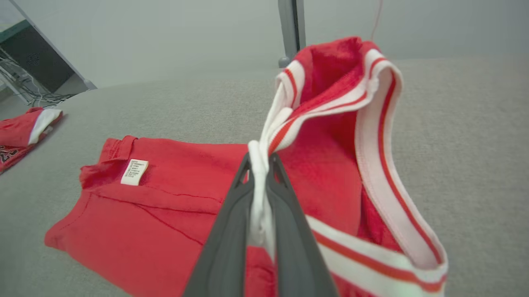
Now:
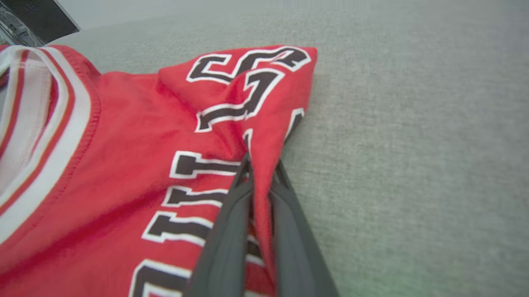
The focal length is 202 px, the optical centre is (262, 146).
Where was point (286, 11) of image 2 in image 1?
[244, 85]
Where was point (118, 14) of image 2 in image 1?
[119, 67]
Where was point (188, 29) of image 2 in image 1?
[180, 98]
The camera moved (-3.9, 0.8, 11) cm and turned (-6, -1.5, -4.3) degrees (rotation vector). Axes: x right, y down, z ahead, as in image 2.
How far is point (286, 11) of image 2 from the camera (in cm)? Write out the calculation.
In image 1: (244, 85)
Lens distortion: small
Corrected for the turn = (244, 85) rotated by (6, 1.5, 4.3) degrees = (254, 60)
Parallax in y = 60 − 11 = 49 px
Pixels from centre = 60 − 146 = -86 px
Depth = (focal length × move down − pixels from centre × move ahead) ÷ parallax = (202 × 0.8 − (-86) × 11) ÷ 49 = (161.6 − (-946)) ÷ 49 = 1107.6 ÷ 49 = 22.6 cm
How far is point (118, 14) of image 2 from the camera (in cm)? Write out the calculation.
In image 1: (119, 67)
Lens distortion: too large to triangulate
Depth by eye ≈ 68.3 cm
